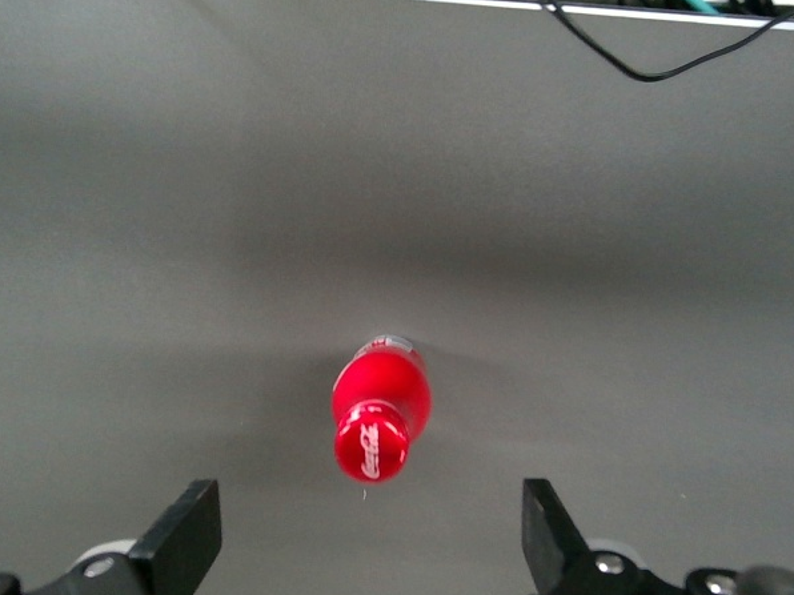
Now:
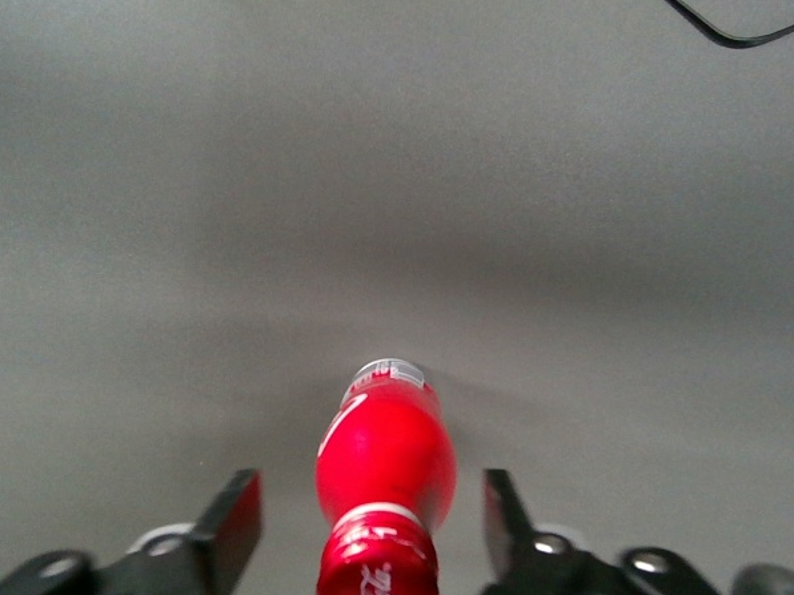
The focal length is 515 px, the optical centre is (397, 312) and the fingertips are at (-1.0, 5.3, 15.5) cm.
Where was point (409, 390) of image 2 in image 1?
[399, 351]
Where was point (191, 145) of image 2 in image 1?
[226, 174]
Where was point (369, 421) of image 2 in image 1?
[368, 364]
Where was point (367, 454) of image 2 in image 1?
[365, 378]
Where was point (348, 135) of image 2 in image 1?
[347, 162]
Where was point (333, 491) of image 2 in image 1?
[344, 399]
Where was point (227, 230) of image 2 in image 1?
[255, 239]
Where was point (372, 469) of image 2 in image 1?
[368, 385]
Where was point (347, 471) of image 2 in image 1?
[352, 388]
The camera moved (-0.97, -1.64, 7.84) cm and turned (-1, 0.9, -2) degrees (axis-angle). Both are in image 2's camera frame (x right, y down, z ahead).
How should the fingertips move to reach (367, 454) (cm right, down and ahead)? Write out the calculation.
Same point in image 1: (365, 378)
Lens distortion: small
With the camera's turn undone = (365, 378) rotated by (1, -0.9, 2) degrees = (355, 368)
Shift in y = 368 - 454 = -86 px
Pixels from centre = 368 - 312 = 56 px
Depth = (focal length × move down - pixels from centre × move ahead) / shift = (515 × (-1.64) - 56 × 7.84) / (-86) = (-844.6 - 439.04) / (-86) = -1283.64 / (-86) = 14.9 cm
Right of the camera = (x - centre x) × depth / focal length = (367 - 397) × 14.9 / 515 = -0.9 cm
Down from the camera = (y - centre y) × depth / focal length = (454 - 312) × 14.9 / 515 = 4.1 cm
From the fingertips = (right, down, depth) - fingertips = (-0.9, 4.1, 14.9) - (-1.0, 5.3, 15.5) = (0.1, -1.2, -0.6) cm
Between the fingers? maybe
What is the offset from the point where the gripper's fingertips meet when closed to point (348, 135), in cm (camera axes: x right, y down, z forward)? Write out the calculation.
Same point in image 1: (347, 162)
Lens distortion: small, but there's too little parallax to triangulate reliably
Depth ≈ 28.1 cm
Right of the camera = (x - centre x) × depth / focal length = (348 - 397) × 28.1 / 515 = -2.7 cm
Down from the camera = (y - centre y) × depth / focal length = (135 - 312) × 28.1 / 515 = -9.7 cm
From the fingertips = (right, down, depth) - fingertips = (-2.7, -9.7, 28.1) - (-1.0, 5.3, 15.5) = (-1.7, -15.0, 12.6) cm
Between the fingers? no
